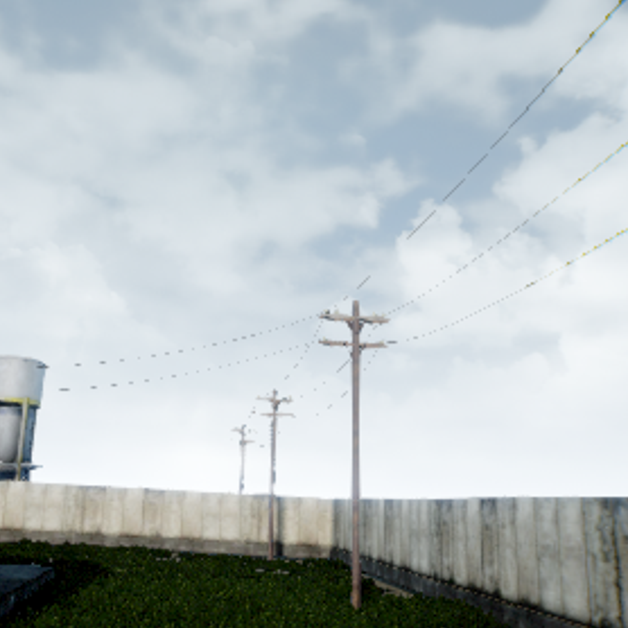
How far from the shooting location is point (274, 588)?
2480 cm

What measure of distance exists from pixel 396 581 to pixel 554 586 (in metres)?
13.7

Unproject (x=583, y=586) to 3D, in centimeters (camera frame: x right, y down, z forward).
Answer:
(624, 652, 1840)

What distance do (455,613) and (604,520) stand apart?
607 centimetres

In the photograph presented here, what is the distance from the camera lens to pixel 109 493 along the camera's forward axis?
43773 millimetres

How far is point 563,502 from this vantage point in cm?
1955

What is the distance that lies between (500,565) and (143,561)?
16.8 metres

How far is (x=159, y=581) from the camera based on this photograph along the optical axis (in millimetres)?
26386

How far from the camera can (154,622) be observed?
17.6 metres

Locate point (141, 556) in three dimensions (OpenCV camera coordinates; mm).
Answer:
(-9137, 12556, 36300)

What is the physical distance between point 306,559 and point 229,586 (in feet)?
59.1

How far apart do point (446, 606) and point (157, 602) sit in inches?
368

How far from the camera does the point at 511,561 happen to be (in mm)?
22082

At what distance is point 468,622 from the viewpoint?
70.0 ft

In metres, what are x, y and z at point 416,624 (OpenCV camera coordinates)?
(2.58, 8.37, 20.03)

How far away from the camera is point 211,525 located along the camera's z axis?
146 ft

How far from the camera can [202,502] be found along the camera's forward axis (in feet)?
147
